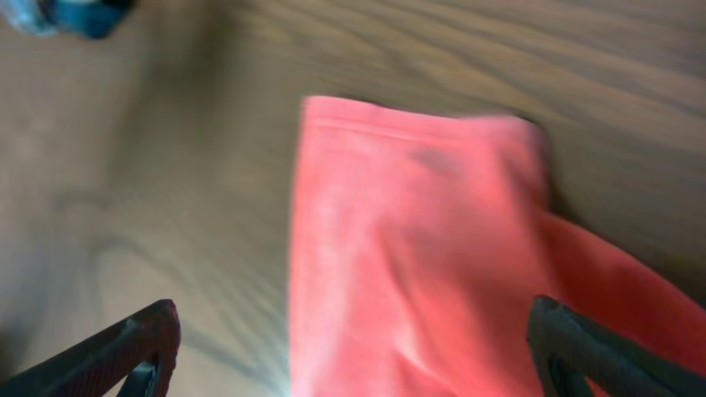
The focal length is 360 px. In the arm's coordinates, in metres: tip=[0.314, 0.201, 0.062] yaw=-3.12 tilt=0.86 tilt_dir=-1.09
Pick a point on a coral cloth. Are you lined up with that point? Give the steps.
Coral cloth: at (432, 246)
Going straight down, the gripper lands at: (424, 323)
Error right in the picture: about 0.005 m
Error up in the picture: about 0.034 m
Picture right, in the arm's axes = (cos(yaw), sin(yaw)) = (cos(-3.12), sin(-3.12)) = (-1.000, -0.022)
Picture up, in the arm's axes = (-sin(yaw), cos(yaw)) = (0.022, -1.000)
Move = error right * picture right + error up * picture up = 0.005 * (-1.000, -0.022) + 0.034 * (0.022, -1.000) = (-0.004, -0.034) m
New position = tip + move = (0.314, 0.201) + (-0.004, -0.034) = (0.310, 0.167) m
Length of the move = sqrt((-0.004)^2 + (-0.034)^2) = 0.034 m
Lined up (within 0.02 m)? 0.034 >= 0.02, so no
